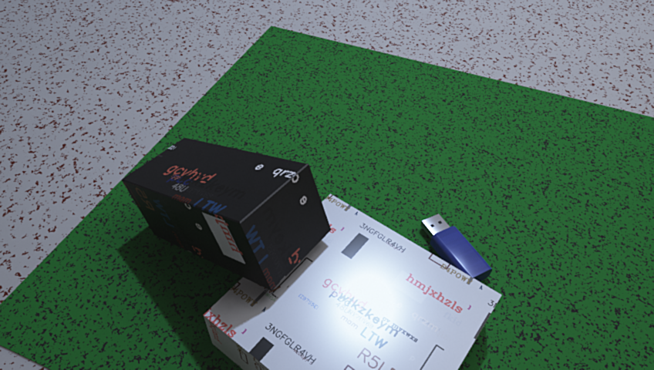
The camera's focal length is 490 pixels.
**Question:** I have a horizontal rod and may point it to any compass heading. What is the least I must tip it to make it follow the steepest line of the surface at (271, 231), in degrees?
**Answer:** 69 deg.

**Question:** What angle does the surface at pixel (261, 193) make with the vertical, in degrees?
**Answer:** 69 deg.

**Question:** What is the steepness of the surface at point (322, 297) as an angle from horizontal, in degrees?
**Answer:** 0 deg.

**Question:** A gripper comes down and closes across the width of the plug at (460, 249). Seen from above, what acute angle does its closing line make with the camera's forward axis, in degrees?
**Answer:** 62 deg.

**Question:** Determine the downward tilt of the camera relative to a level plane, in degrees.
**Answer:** 47 deg.

